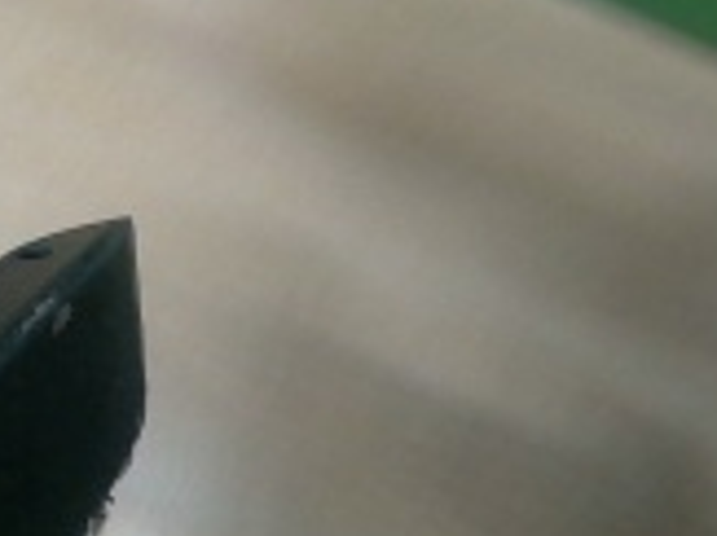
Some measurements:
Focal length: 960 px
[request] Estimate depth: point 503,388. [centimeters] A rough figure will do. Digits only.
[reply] 14
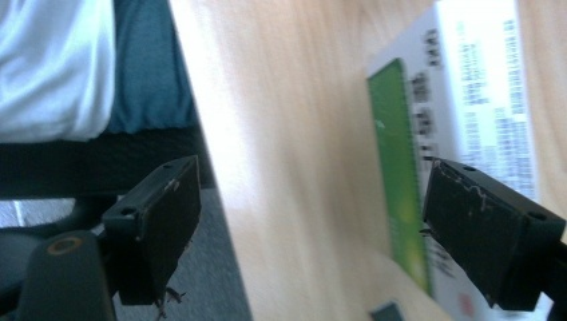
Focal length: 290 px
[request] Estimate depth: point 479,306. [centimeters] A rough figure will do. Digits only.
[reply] 10
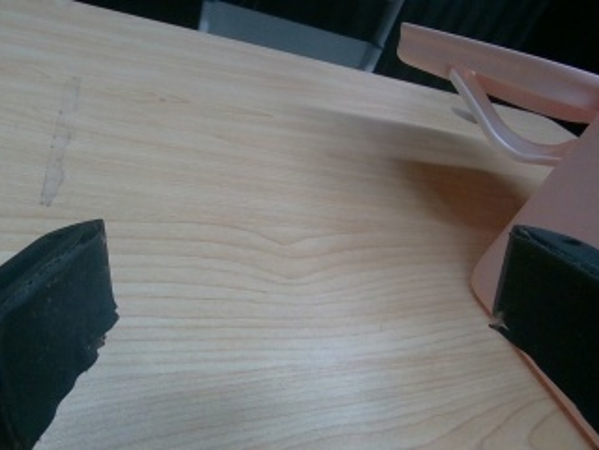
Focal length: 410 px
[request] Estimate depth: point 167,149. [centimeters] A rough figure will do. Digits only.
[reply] 25
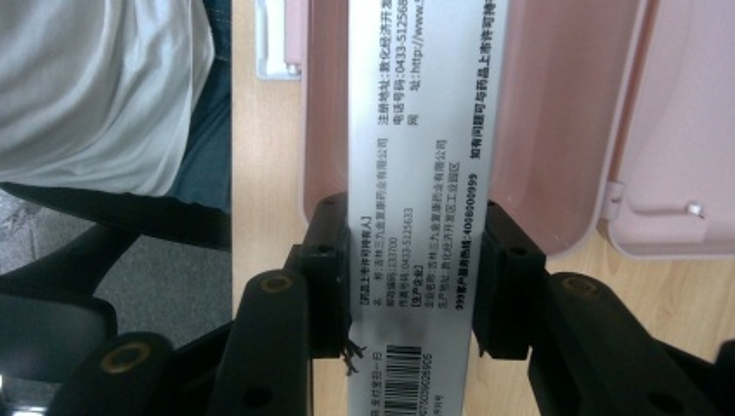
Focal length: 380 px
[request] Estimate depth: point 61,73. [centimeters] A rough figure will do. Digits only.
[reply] 27
